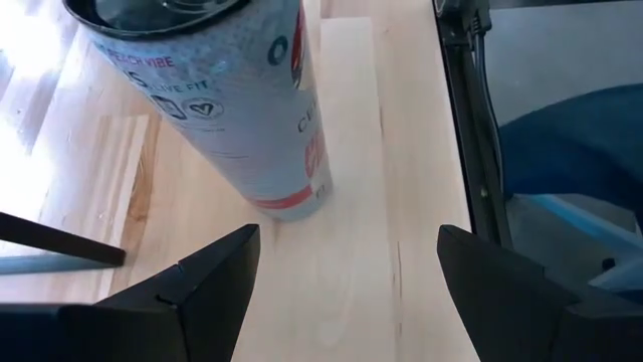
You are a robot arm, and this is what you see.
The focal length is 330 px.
from the fingertips, is the silver can at <231, 111> under 4 cm away
(A) Yes
(B) No
Answer:
(B)
